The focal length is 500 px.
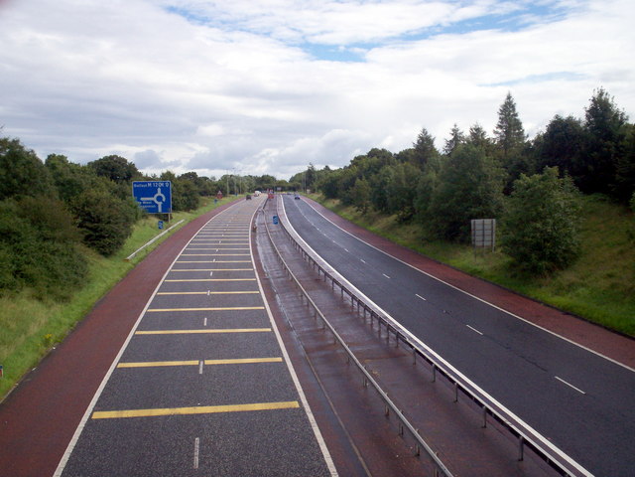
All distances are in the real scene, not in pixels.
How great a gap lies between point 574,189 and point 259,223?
44321 millimetres

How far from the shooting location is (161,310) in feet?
75.5

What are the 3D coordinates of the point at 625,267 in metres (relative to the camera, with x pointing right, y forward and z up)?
(15.33, 24.91, -1.46)

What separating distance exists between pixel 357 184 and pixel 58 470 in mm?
67776

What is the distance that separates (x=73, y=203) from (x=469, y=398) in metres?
31.5

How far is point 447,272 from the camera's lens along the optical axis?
109ft

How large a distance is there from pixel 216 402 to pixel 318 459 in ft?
12.6

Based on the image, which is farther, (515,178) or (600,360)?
(515,178)

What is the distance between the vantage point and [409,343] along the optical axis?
1609 cm

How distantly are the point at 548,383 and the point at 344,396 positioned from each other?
19.6 feet

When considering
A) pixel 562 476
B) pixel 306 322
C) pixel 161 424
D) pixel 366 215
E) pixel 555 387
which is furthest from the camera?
pixel 366 215

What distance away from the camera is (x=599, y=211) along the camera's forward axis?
3494 centimetres

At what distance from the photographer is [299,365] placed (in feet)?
52.1

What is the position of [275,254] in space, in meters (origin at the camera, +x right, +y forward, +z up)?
(-3.46, 41.12, -1.35)

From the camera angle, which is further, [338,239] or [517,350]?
[338,239]

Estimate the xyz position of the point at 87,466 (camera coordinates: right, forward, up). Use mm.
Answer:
(-4575, 9969, -4535)

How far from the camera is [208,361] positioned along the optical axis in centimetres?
1622

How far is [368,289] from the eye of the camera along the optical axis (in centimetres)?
2784

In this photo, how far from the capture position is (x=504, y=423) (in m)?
10.4

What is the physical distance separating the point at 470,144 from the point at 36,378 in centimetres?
3552

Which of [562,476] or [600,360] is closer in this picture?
[562,476]

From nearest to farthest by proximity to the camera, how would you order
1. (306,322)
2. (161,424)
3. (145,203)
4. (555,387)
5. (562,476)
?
(562,476)
(161,424)
(555,387)
(306,322)
(145,203)

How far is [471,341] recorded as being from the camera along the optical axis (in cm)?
1830
